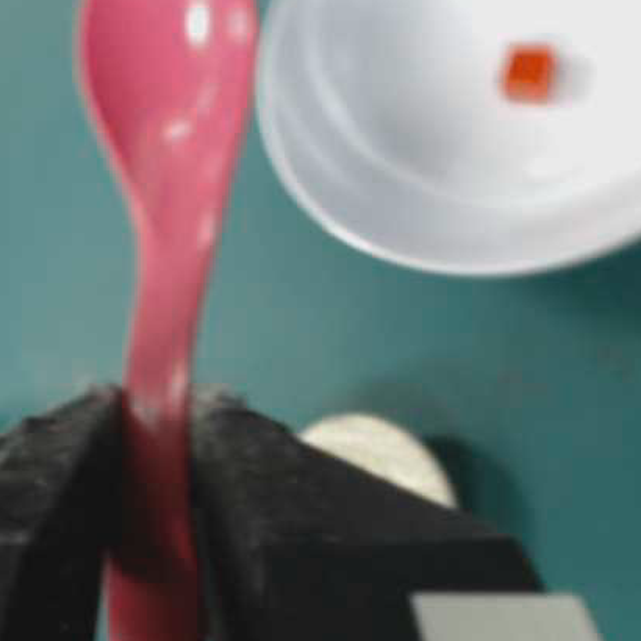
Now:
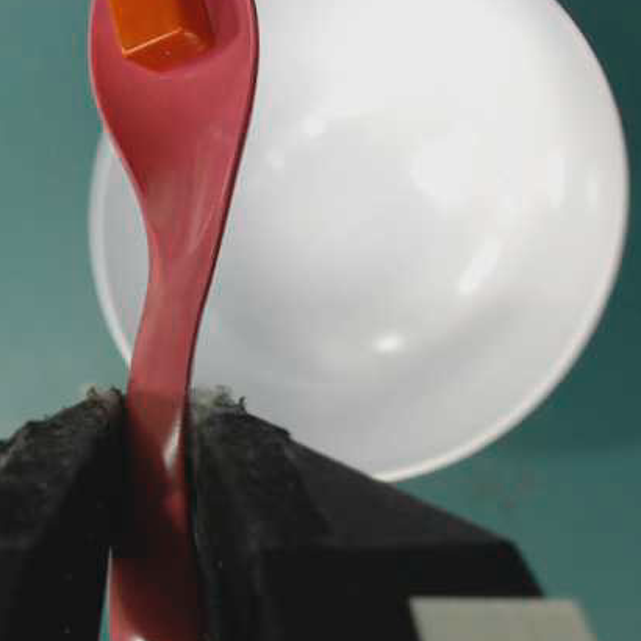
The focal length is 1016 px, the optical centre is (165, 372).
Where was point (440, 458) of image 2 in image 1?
[570, 253]
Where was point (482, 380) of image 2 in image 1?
[629, 206]
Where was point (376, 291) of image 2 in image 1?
[533, 144]
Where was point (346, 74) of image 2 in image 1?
out of view
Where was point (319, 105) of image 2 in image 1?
out of view
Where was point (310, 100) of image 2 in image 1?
out of view
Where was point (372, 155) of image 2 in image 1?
[563, 16]
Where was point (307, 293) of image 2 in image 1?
[463, 138]
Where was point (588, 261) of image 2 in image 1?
out of view
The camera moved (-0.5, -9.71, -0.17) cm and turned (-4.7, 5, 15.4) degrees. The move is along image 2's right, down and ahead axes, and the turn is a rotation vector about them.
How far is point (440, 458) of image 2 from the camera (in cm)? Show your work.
In image 1: (570, 253)
Lens distortion: small
Corrected for the turn = (570, 253) rotated by (4.7, -5, -15.4) degrees = (421, 82)
Parallax in y = 82 - 458 = -376 px
Pixels from centre = 82 - 372 = -290 px
Depth = (focal length * move down - pixels from centre * move ahead) / parallax = (1016 * (-9.71) - (-290) * (-0.17)) / (-376) = (-9865.36 - 49.3) / (-376) = -9914.66 / (-376) = 26.4 cm
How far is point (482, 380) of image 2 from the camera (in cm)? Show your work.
In image 1: (629, 206)
Lens distortion: small
Corrected for the turn = (629, 206) rotated by (4.7, -5, -15.4) degrees = (465, 22)
Parallax in y = 22 - 380 = -358 px
Pixels from centre = 22 - 372 = -350 px
Depth = (focal length * move down - pixels from centre * move ahead) / parallax = (1016 * (-9.71) - (-350) * (-0.17)) / (-358) = (-9865.36 - 59.5) / (-358) = -9924.86 / (-358) = 27.7 cm
